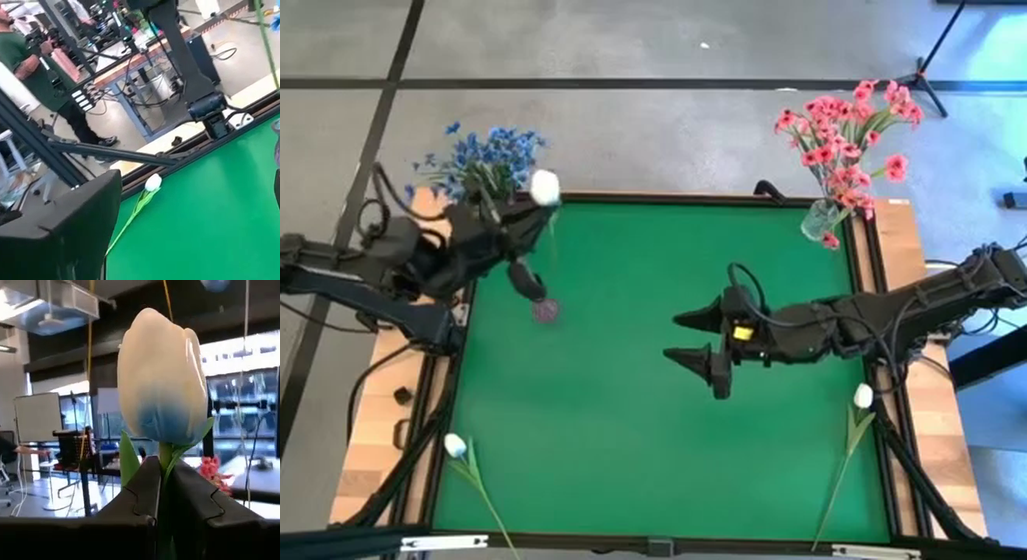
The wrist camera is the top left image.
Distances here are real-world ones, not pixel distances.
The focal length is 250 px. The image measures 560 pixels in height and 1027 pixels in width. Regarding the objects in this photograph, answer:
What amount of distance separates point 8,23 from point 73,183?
6.125 ft

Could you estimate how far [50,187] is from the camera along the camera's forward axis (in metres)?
2.688

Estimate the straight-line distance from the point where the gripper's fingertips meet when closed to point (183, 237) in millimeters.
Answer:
414

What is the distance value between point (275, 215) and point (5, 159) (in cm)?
243.8

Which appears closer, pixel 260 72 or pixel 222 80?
pixel 260 72

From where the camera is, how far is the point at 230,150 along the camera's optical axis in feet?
1.916

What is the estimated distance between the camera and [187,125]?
0.751 metres

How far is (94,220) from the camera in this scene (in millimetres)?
76

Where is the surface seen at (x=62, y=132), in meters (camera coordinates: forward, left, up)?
(2.931, 0.834, 0.082)

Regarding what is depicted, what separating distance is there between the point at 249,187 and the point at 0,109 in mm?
509

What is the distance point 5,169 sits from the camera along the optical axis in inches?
94.81

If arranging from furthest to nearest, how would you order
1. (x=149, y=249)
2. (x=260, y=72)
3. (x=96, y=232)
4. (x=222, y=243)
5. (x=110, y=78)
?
(x=260, y=72)
(x=110, y=78)
(x=149, y=249)
(x=222, y=243)
(x=96, y=232)

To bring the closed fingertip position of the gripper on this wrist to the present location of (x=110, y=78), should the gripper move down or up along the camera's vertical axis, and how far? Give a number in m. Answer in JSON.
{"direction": "up", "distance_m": 0.451}

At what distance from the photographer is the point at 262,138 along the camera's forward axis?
554mm

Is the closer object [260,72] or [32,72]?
[32,72]

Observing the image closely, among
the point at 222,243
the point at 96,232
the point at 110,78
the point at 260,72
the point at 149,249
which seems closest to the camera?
the point at 96,232

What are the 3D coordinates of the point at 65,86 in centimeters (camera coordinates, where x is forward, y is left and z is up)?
(196.1, 53.8, 39.4)

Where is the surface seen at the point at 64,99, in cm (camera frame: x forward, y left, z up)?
(205.0, 57.3, 31.6)

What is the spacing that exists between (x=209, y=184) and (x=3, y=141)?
2.130 meters

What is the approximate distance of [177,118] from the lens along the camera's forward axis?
215.9 centimetres

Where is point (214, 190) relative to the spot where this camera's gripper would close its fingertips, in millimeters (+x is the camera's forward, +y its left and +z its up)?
(416, -132, -89)

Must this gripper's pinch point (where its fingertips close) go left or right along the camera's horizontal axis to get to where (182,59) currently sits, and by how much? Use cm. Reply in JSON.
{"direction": "right", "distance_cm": 6.9}

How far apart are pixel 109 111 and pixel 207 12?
2593 millimetres

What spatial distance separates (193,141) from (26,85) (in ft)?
5.720

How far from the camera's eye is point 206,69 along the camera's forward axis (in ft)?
8.471

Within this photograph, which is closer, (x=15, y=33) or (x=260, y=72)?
(x=15, y=33)

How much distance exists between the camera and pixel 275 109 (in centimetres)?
58.0
